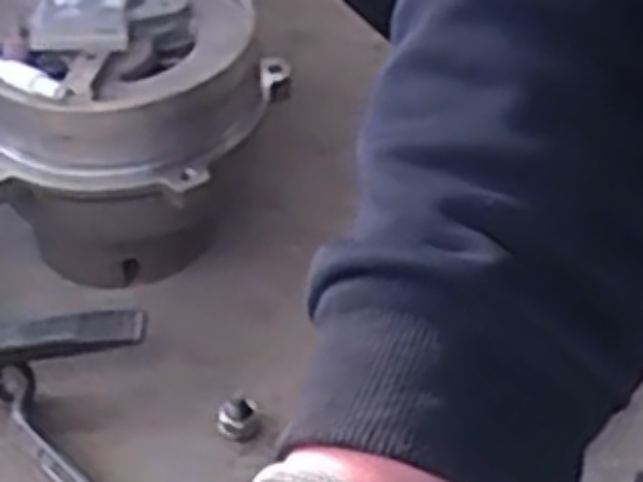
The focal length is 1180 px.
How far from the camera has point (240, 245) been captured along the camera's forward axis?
868 millimetres

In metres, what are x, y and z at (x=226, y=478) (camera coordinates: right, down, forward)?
(-0.056, 0.139, 0.677)

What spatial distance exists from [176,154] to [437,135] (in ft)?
1.26

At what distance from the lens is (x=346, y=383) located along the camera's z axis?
32.2 centimetres

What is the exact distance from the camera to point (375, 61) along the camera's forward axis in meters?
1.01

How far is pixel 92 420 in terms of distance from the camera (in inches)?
28.20

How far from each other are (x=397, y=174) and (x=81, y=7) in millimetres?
463

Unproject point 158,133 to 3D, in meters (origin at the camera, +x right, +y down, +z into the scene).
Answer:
(-0.098, -0.063, 0.711)

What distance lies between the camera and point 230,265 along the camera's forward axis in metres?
0.85

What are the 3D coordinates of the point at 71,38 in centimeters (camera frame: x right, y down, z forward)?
(-15.7, -12.5, 74.8)

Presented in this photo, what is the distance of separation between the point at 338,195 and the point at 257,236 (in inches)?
3.19

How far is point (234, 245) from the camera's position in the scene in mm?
864

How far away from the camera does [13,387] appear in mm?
717

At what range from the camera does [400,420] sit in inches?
12.13

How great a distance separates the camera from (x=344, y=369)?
32.5 centimetres

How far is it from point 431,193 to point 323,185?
1.910 feet
